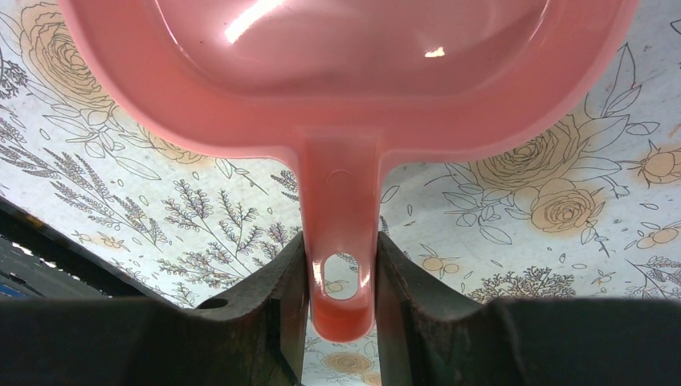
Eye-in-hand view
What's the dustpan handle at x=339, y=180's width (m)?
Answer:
About 0.025m
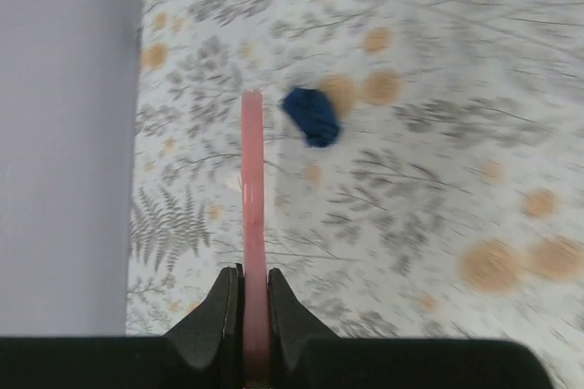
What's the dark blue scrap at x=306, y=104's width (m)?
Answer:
About 0.033m
